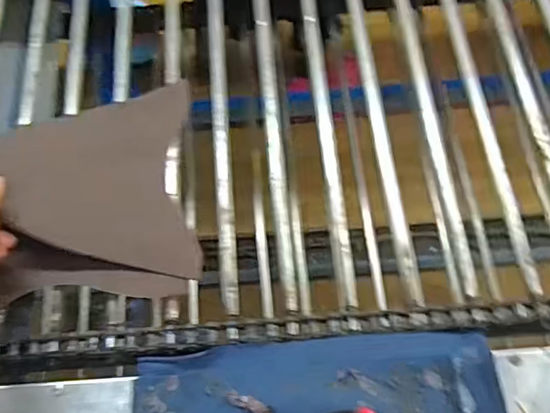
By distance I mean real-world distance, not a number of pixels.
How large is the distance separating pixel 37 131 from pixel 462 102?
1.583ft

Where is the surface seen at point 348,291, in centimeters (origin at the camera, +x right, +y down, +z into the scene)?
(6.9, 8.6, 54.5)

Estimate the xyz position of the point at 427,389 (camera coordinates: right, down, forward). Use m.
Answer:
(0.127, 0.156, 0.465)

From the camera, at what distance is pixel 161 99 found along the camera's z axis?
68.8cm

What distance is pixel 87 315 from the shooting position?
1.713ft

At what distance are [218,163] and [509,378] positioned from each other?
35.6cm

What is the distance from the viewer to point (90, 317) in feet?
1.710

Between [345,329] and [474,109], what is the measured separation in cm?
30.0

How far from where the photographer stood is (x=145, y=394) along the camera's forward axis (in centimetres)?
45.3

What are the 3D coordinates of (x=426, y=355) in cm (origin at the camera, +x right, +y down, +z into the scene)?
(13.0, 13.2, 48.7)

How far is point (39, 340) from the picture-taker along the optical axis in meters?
0.514

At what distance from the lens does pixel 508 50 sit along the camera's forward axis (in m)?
0.711

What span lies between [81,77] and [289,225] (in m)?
0.327

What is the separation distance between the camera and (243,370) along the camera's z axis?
0.476 m

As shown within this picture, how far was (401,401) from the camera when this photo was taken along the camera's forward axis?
18.09 inches

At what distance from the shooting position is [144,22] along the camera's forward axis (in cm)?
78.9
